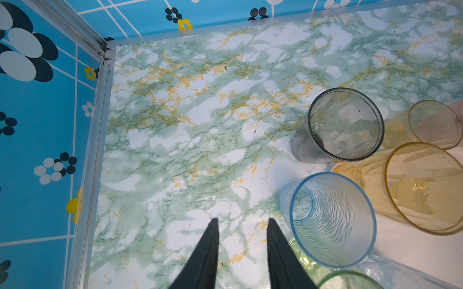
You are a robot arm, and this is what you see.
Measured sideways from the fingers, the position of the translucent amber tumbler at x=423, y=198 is two hundred nineteen millimetres right.
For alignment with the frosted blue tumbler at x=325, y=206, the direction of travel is right.
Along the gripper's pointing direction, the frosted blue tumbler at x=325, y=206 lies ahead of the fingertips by one hundred fifteen millimetres.
